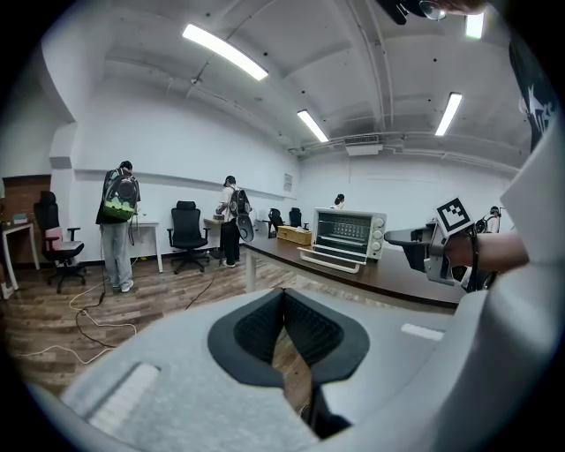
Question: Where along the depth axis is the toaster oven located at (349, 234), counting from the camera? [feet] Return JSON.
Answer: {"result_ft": 3.0}

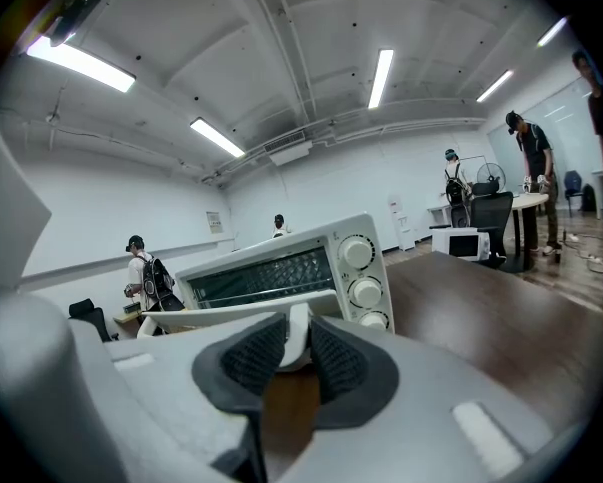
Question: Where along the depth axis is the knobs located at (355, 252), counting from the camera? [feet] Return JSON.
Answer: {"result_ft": 0.6}

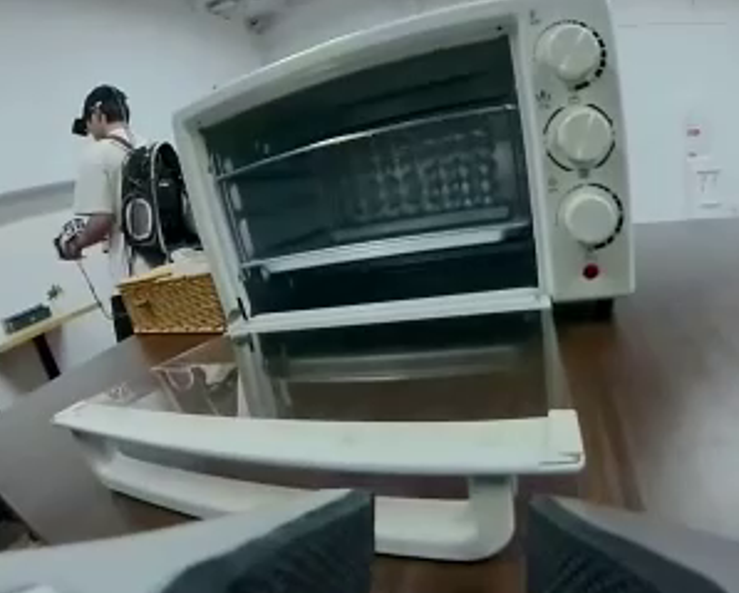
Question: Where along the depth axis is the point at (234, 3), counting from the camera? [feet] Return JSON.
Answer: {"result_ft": 10.2}

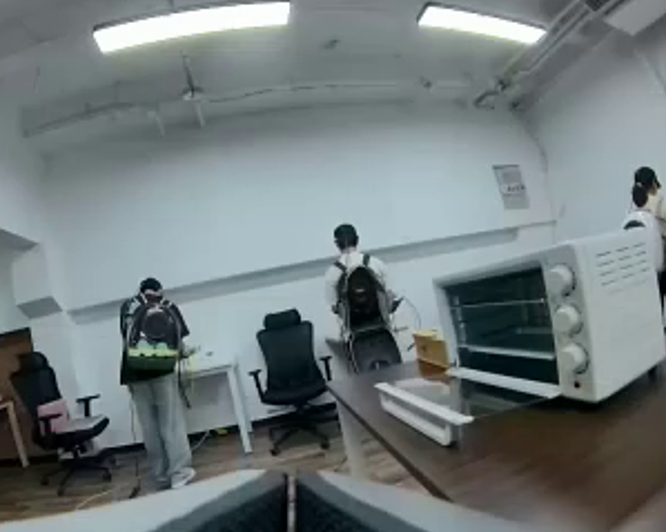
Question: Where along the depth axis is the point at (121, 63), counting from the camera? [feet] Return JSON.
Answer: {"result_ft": 7.5}

